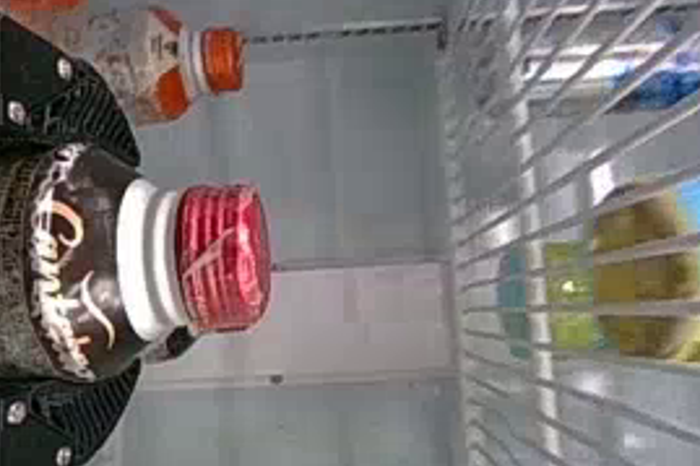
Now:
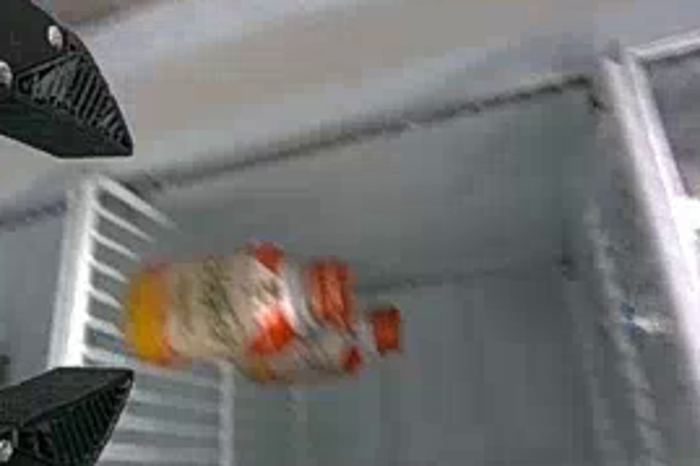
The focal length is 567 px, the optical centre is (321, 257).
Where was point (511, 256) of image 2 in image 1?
[380, 11]
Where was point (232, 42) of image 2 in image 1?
out of view
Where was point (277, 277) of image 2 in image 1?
out of view
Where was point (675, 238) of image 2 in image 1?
out of view
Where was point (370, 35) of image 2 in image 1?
out of view
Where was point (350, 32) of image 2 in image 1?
out of view
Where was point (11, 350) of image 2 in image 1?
out of view
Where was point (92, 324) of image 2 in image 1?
out of view
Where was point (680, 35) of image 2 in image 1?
out of view
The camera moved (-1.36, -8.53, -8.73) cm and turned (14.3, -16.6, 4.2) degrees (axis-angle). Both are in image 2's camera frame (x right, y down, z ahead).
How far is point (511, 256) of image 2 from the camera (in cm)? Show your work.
Same point in image 1: (380, 11)
Lens distortion: small
With the camera's turn undone = (380, 11) rotated by (-14.3, 16.6, -4.2) degrees = (532, 146)
Shift in y = 146 - 256 = -110 px
Pixels from centre = 146 - 257 = -111 px
Depth = (focal length * move down - pixels from centre * move ahead) / shift = (567 * (-8.53) - (-111) * (-8.73)) / (-110) = (-4836.51 - 969.03) / (-110) = -5805.54 / (-110) = 52.8 cm
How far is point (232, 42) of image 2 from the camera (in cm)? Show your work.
Same point in image 1: out of view, so can't triangulate
Depth by eye ≈ 26.1 cm
